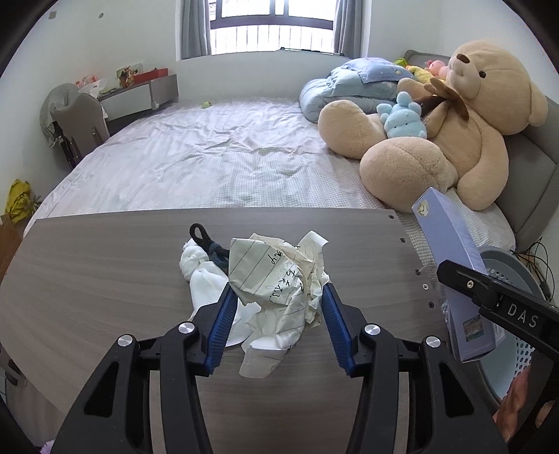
The surface at (456, 311) is at a depth of 111 mm.
The distance from the camera to the bed seen at (227, 161) comes out to 588 mm.
Measured from the camera, the surface at (378, 133) is 597 mm away.
The distance from the camera to the grey wooden table seen at (105, 279) is 190 mm.
A string stretched from the surface at (374, 294) to the grey wooden table seen at (105, 279) would measure 307 mm.
